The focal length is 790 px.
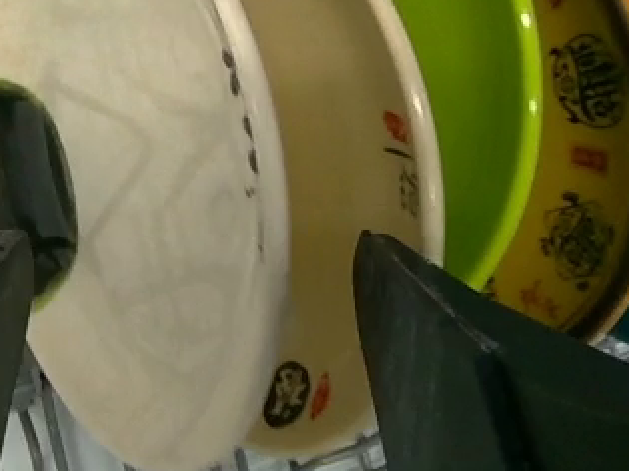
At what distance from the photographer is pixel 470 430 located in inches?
3.67

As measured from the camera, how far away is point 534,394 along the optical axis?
0.08 metres

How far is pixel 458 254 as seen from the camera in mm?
178

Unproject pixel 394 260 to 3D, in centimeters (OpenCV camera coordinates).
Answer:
(1.2, 0.4, 12.7)

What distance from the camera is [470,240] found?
0.576ft

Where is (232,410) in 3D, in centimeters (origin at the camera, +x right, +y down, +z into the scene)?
(-1.7, 3.4, 16.1)

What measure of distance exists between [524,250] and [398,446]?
10.4 cm

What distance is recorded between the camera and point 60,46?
187 millimetres

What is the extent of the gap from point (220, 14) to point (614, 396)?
0.298 ft

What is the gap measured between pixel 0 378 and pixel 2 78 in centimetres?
11.2

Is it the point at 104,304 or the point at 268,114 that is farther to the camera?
the point at 104,304

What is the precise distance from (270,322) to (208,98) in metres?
0.04

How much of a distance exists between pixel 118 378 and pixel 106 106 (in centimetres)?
6.7

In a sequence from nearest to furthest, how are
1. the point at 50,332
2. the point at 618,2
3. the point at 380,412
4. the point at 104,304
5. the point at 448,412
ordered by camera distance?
1. the point at 448,412
2. the point at 380,412
3. the point at 618,2
4. the point at 104,304
5. the point at 50,332

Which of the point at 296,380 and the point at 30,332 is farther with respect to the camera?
the point at 30,332

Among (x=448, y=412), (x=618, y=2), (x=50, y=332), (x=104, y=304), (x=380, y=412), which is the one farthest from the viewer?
(x=50, y=332)

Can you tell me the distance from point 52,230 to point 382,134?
9.6 centimetres

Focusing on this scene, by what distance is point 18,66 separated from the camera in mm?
203

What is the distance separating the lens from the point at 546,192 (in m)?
0.21

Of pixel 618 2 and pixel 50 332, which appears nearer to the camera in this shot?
pixel 618 2

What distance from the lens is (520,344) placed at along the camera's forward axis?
95 mm

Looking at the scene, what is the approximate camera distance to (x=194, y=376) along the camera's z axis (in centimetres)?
17.0

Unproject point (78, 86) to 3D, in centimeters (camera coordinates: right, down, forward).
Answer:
(-5.8, -3.6, 18.5)
